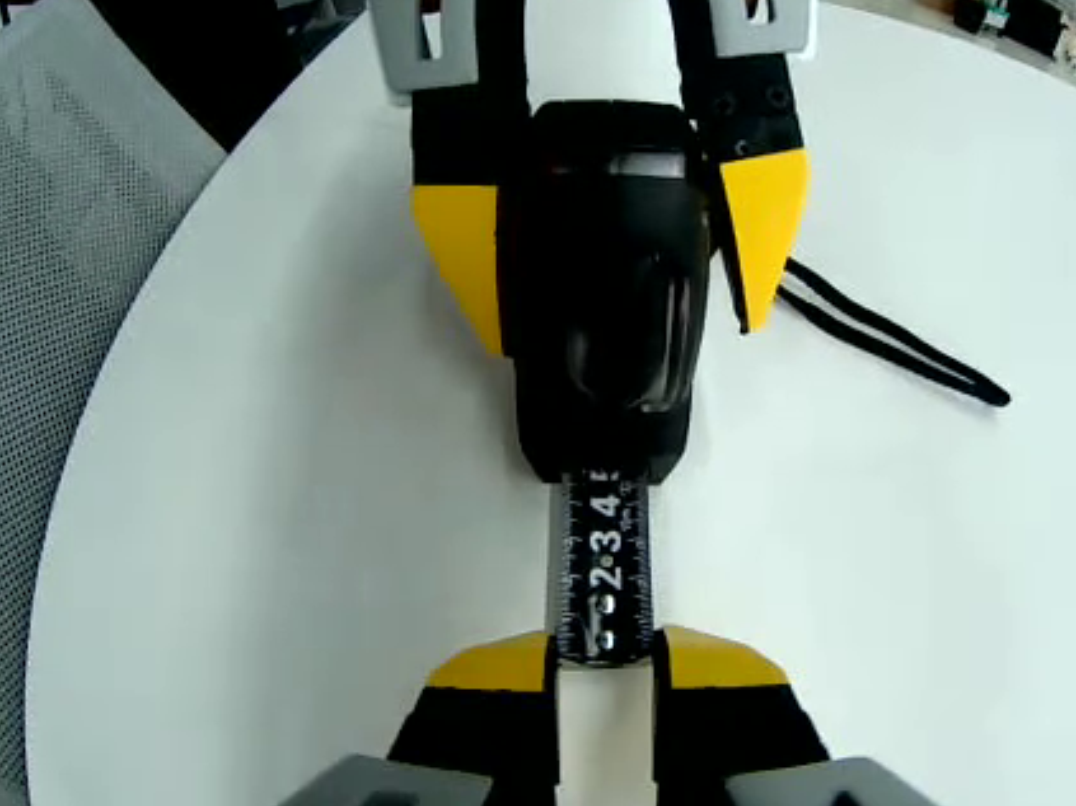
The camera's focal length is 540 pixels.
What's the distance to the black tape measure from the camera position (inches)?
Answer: Roughly 5 inches from the viewpoint.
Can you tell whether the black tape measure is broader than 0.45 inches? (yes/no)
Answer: Yes
